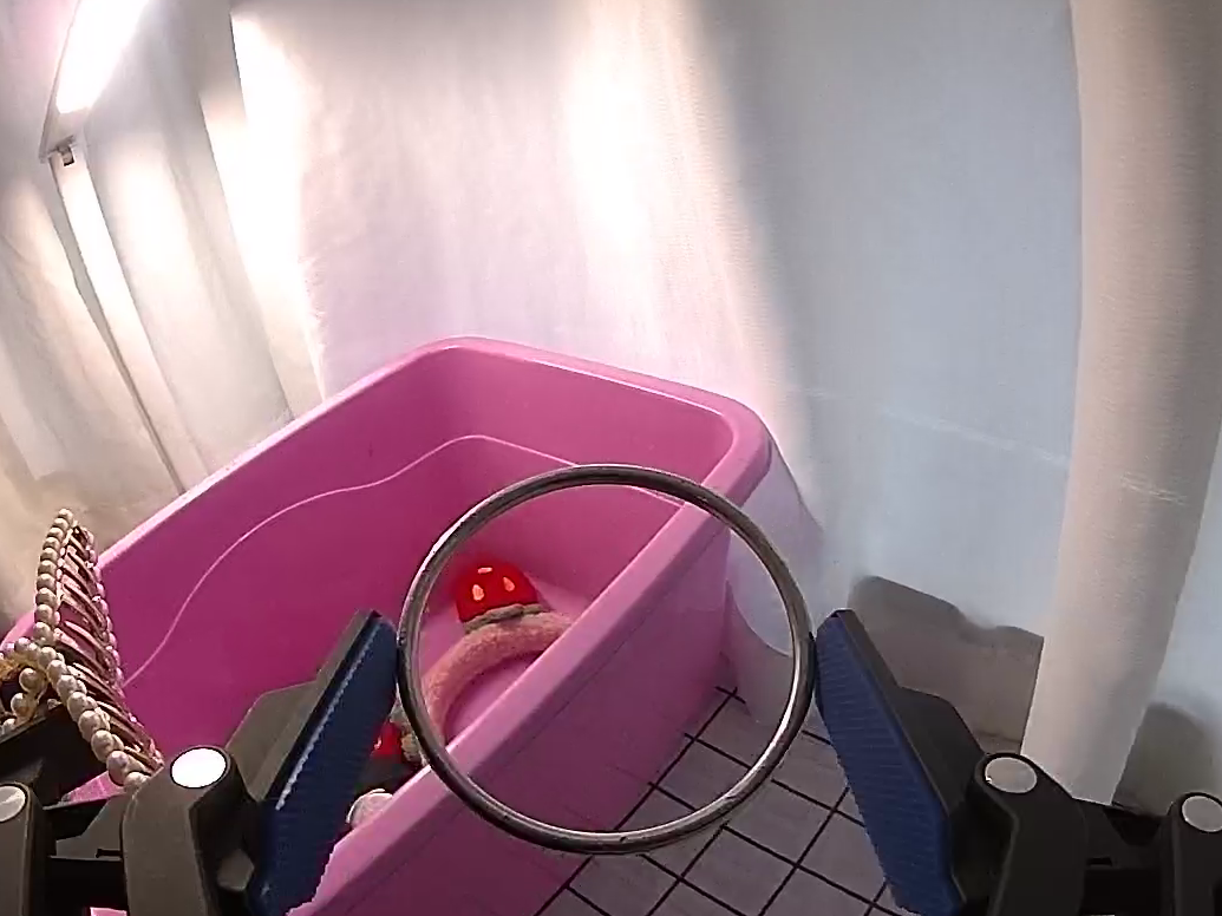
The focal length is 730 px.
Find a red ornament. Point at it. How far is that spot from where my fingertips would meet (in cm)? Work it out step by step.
Where the fingertips would meet: at (613, 655), depth ~ 12.9 cm
Red ornament: at (491, 589), depth ~ 48.4 cm
Forward = object depth - fingertip depth = 48.4 - 12.9 = 35.5 cm
Right of the fingertips ~ -7.9 cm
Down from the fingertips ~ 5.4 cm
Total distance = sqrt(forward**2 + right**2 + down**2) = sqrt(35.5**2 + (-7.9)**2 + 5.4**2) = 36.8 cm
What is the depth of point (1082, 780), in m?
0.212
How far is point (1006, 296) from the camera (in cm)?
26.6
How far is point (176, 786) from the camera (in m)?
0.067
